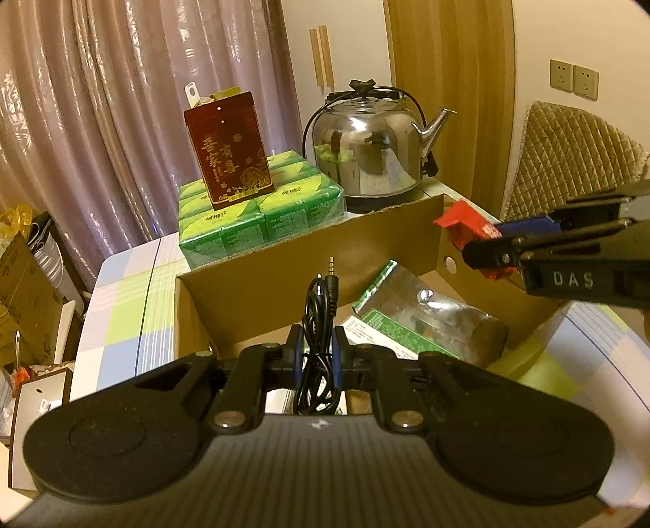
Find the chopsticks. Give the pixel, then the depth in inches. No chopsticks in view.
Now find how far the spot at pixel 276,92 is from the silver foil pouch at 438,312. Approx. 51.4 inches.
Has the spot at pixel 97,79 got more than 20 inches of space between it and the camera? Yep.
Point to an open cardboard box, then give the depth in inches. 259,280, 12.9 inches
